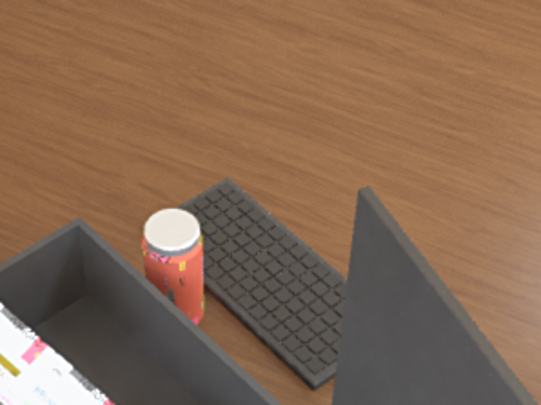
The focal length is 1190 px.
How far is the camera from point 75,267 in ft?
4.289

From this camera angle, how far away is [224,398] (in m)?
1.194

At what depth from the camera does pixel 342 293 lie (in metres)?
1.346

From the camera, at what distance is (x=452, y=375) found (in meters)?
0.732

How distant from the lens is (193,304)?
1.291 metres

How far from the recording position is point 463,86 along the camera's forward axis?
63.90 inches

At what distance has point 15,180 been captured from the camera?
1479 millimetres

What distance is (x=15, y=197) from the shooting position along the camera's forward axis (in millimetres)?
1459
